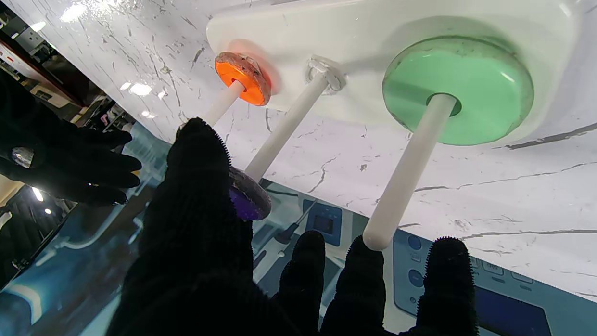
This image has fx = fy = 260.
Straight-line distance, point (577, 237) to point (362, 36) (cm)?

about 19.2 cm

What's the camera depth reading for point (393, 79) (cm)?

about 12.6 cm

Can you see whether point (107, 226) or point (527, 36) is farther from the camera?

point (107, 226)

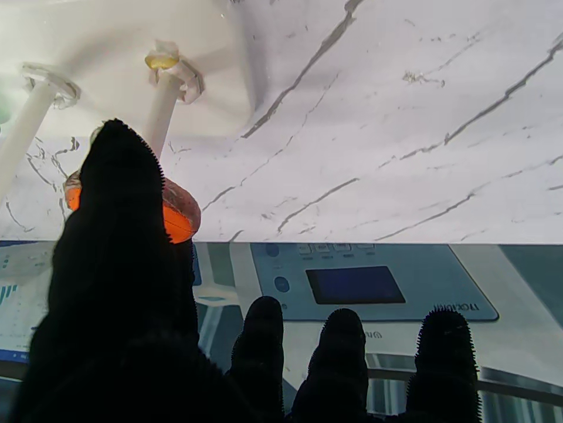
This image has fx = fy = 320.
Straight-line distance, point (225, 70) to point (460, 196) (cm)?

about 17.9 cm

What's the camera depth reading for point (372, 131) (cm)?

about 18.5 cm

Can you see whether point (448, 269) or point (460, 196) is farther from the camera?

point (448, 269)

